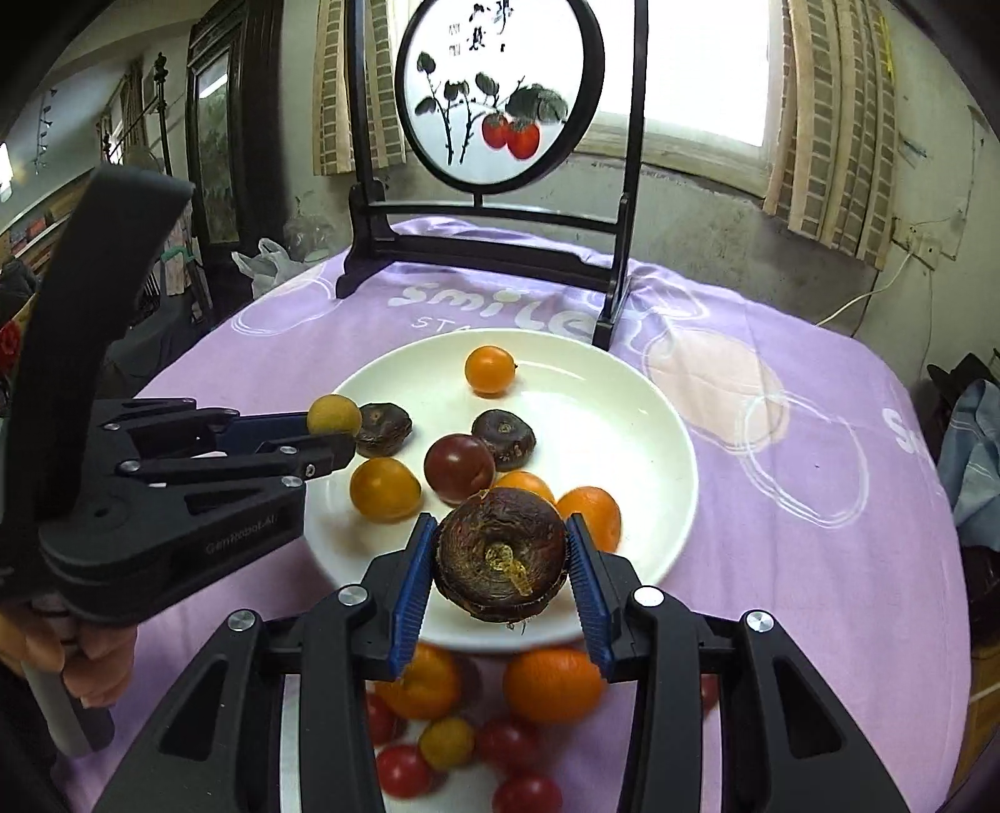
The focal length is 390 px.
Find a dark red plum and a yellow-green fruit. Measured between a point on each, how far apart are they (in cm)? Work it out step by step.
Dark red plum: at (460, 468), depth ≈ 21.2 cm
Yellow-green fruit: at (333, 414), depth ≈ 17.4 cm
Offset in the image plane ≈ 6.5 cm
Depth offset = 21.2 - 17.4 = 3.8 cm
Distance = √(offset in the image plane² + depth offset²) = √(6.5² + 3.8²) = 7.5 cm
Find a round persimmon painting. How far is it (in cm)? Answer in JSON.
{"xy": [494, 99], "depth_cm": 28.8}
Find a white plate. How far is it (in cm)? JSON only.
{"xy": [625, 413], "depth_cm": 27.6}
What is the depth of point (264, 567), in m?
0.200
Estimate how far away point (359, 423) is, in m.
0.184
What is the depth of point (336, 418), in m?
0.174
